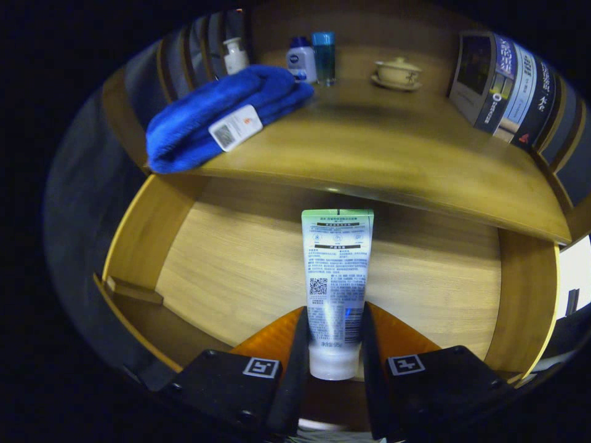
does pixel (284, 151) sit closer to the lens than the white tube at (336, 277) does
No.
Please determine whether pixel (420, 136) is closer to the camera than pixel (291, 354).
No.
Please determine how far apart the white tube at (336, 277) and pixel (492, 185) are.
16.0 cm.
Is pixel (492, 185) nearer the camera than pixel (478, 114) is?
Yes.
